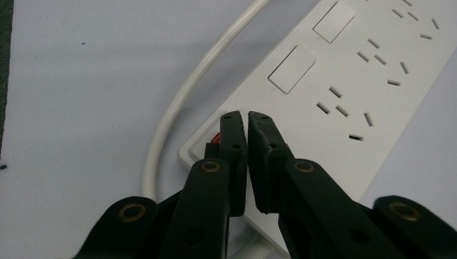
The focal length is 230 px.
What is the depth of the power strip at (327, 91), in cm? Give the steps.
Actual span ~ 8.3 cm
Edge pixels: (278, 45), (389, 149)
Apparent span = sqrt((389 - 278)**2 + (149 - 45)**2) = 152 px
Distance from the camera = focal length * actual span / apparent span = 230 * 8.3 / 152 = 12.6 cm
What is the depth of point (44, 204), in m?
0.119
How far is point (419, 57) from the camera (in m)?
0.142
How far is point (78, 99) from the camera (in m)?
0.133
